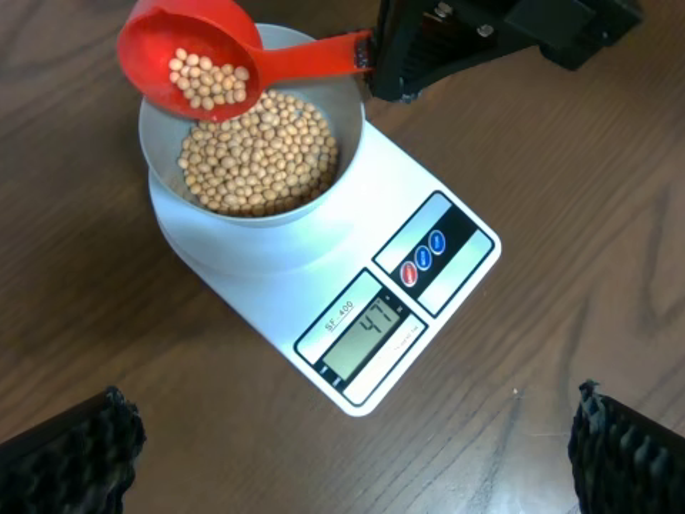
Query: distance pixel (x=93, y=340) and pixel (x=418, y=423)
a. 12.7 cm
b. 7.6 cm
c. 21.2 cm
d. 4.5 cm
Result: c. 21.2 cm
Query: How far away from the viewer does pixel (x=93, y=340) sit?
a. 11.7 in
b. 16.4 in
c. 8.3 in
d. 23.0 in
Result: a. 11.7 in
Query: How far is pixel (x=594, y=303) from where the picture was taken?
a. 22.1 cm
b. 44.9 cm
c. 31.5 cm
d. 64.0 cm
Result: c. 31.5 cm
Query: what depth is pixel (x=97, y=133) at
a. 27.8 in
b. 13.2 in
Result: b. 13.2 in
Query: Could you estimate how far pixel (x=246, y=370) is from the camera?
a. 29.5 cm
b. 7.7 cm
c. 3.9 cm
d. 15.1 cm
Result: a. 29.5 cm
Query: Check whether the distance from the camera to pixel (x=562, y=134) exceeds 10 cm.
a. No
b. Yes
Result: b. Yes
